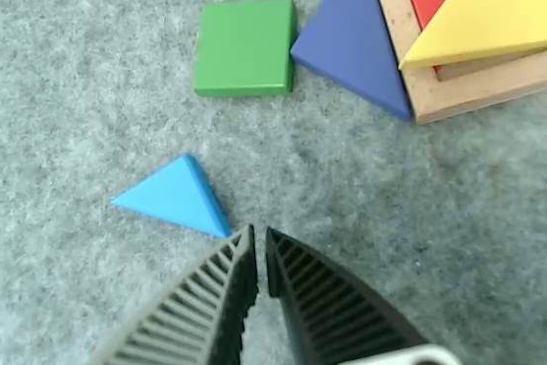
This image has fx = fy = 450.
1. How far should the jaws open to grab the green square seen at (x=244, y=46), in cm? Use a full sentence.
The green square seen at (x=244, y=46) is roughly 4.0 cm across.
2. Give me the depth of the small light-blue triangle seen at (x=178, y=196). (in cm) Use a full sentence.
The z-distance from the camera to the small light-blue triangle seen at (x=178, y=196) is 17.2 cm.
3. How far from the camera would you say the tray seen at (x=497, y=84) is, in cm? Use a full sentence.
The estimated depth of the tray seen at (x=497, y=84) from the camera is 14.7 cm.
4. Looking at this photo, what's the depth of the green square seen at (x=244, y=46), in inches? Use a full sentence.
Relative to the camera, the green square seen at (x=244, y=46) sits at a depth of 6.9 in.
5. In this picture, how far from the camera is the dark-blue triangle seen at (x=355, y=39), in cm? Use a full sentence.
In camera coordinates, the dark-blue triangle seen at (x=355, y=39) has a depth of 16.4 cm.
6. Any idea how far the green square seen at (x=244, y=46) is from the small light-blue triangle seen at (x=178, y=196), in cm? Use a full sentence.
Going straight from the green square seen at (x=244, y=46) to the small light-blue triangle seen at (x=178, y=196) covers 6.3 cm.
